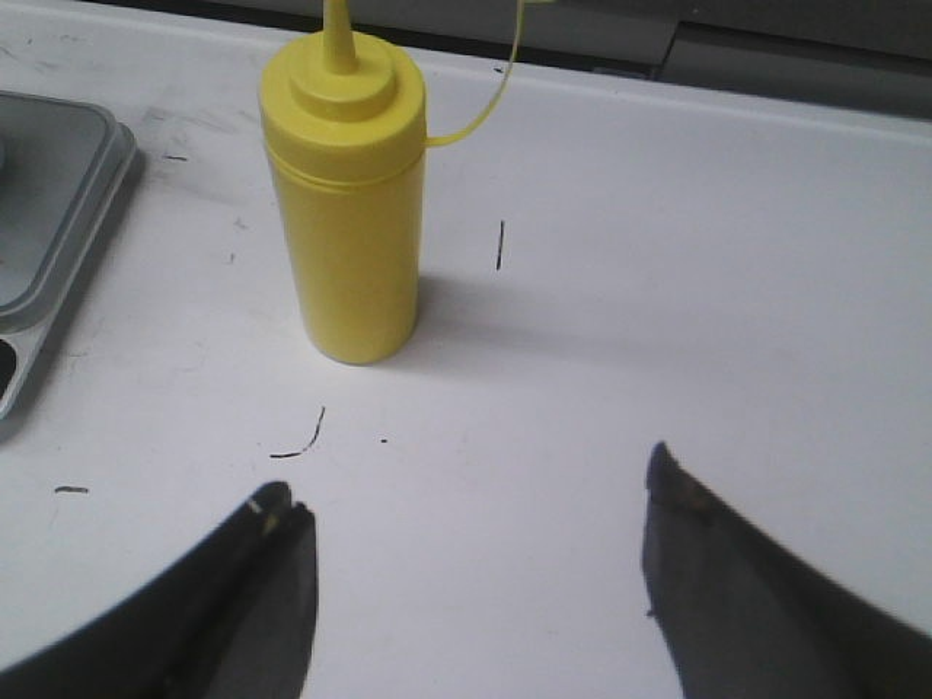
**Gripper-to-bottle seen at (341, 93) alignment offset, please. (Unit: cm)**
4.5 cm to the left and 6.1 cm up to line up with the bottle seen at (341, 93).

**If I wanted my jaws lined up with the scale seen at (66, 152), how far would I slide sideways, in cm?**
22.0 cm to the left to line up with the scale.

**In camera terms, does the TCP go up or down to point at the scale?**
In the picture, up.

